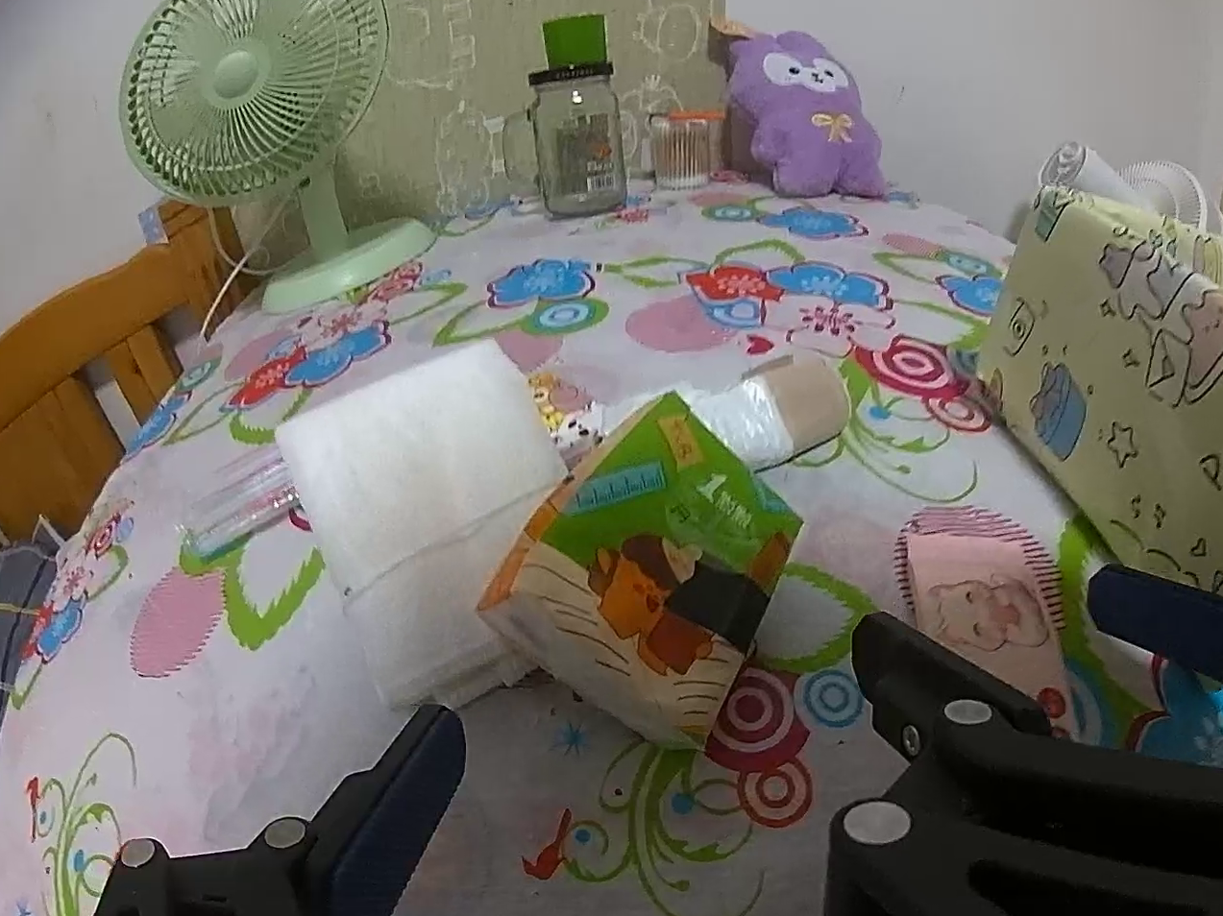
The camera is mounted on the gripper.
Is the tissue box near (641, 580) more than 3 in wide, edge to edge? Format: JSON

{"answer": false}

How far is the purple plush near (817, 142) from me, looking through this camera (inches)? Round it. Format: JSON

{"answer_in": 17}

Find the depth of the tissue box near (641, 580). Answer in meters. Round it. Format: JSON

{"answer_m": 0.13}

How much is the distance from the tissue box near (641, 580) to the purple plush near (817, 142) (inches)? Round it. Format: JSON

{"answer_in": 20}

